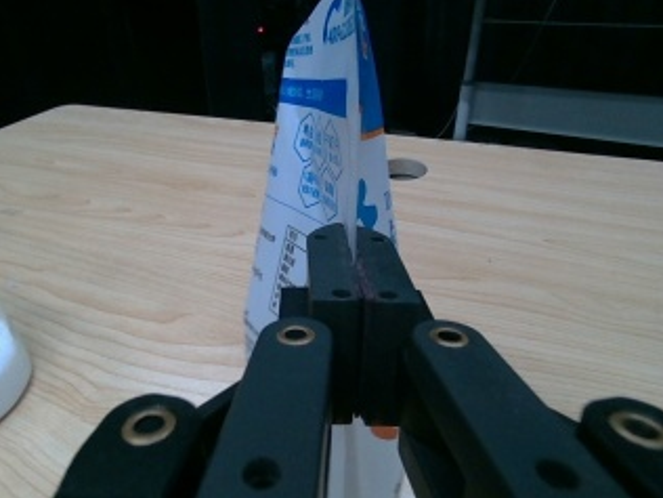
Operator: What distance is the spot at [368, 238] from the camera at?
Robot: 0.4 ft
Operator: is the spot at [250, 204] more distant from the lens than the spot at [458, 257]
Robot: Yes
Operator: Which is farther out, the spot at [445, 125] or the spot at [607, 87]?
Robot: The spot at [445, 125]
